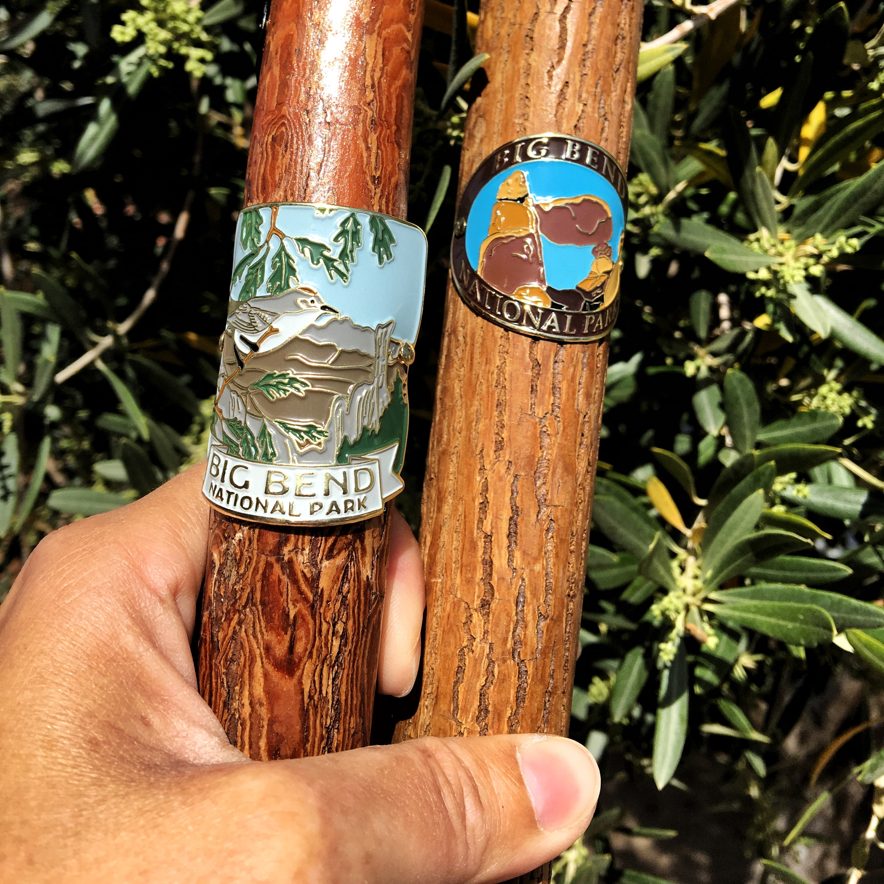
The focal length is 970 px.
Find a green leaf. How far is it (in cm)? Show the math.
Pixel: (670, 719)
Endpoints: (661, 787), (681, 641)
Size in pixels = sqrt((681 - 661)^2 + (787 - 641)^2) = 147 px
Actual size ≈ 3.3 cm
Depth = focal length * actual size / size in pixels = 970 * 3.3 / 147 = 21.8 cm
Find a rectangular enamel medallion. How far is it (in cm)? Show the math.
Pixel: (317, 365)
Endpoints: (290, 524), (338, 206)
Size in pixels = sqrt((338 - 290)^2 + (524 - 206)^2) = 322 px
Actual size ≈ 5.3 cm
Depth = focal length * actual size / size in pixels = 970 * 5.3 / 322 = 16.0 cm
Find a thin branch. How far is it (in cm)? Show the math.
Pixel: (141, 303)
Endpoints: (62, 383), (193, 190)
Size in pixels = sqrt((193 - 62)^2 + (383 - 190)^2) = 233 px
Actual size ≈ 6.4 cm
Depth = focal length * actual size / size in pixels = 970 * 6.4 / 233 = 26.6 cm
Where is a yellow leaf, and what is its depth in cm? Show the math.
Pixel: (812, 130)
Endpoints: (799, 162), (823, 102)
Size in pixels = sqrt((823 - 799)^2 + (162 - 102)^2) = 65 px
Actual size ≈ 1.5 cm
Depth = focal length * actual size / size in pixels = 970 * 1.5 / 65 = 22.4 cm
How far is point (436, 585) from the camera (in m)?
0.18
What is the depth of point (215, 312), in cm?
27.3
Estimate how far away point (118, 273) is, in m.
0.29
